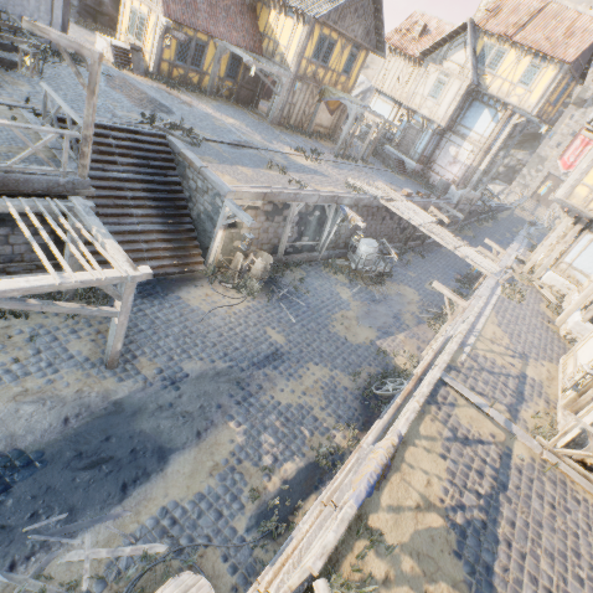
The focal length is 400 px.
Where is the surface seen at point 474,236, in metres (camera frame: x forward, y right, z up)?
(32.34, 14.72, 4.96)

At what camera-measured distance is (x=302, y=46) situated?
2245cm

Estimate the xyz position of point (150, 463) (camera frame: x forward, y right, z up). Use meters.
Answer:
(8.65, -3.15, -3.62)

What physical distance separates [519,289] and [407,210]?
21.8 ft

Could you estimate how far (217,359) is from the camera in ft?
39.0

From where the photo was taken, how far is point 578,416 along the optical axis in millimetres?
9324

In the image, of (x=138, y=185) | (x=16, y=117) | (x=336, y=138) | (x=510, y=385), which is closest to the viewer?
(x=510, y=385)

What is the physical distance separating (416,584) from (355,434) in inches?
243

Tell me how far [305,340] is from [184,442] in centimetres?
606

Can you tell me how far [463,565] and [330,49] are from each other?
25.9 metres

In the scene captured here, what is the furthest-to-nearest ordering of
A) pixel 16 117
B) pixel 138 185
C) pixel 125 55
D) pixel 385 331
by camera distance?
pixel 125 55 → pixel 385 331 → pixel 138 185 → pixel 16 117

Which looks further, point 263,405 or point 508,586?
point 263,405

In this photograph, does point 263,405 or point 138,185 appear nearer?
point 263,405

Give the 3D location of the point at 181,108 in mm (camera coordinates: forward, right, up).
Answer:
(19271, -5408, 8882)

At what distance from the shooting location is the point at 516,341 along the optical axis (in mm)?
13364

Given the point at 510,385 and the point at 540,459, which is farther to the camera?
the point at 510,385

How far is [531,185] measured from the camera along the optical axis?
55060mm

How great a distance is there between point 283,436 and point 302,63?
21.2 meters

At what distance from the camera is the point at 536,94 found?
2436 centimetres

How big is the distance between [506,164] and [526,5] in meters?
35.6

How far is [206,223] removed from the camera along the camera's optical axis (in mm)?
14800

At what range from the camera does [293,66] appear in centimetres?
2299

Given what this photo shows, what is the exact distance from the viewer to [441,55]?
2775cm
